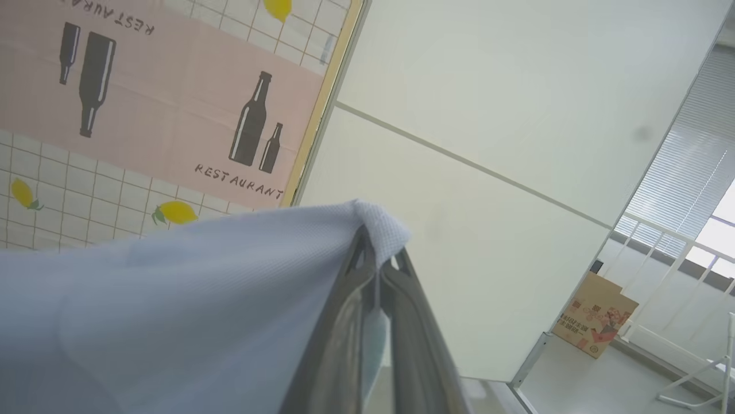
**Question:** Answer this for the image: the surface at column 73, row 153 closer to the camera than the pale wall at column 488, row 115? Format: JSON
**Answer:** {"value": true}

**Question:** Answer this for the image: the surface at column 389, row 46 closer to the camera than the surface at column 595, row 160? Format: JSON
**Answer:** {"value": true}

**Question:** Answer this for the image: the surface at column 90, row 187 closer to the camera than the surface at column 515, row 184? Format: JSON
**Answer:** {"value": true}

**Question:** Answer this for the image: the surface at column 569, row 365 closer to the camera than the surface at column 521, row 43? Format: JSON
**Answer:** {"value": false}

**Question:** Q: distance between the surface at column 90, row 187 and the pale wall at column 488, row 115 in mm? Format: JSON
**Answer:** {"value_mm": 917}

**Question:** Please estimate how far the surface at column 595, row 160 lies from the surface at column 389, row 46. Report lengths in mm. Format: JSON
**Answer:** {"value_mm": 739}

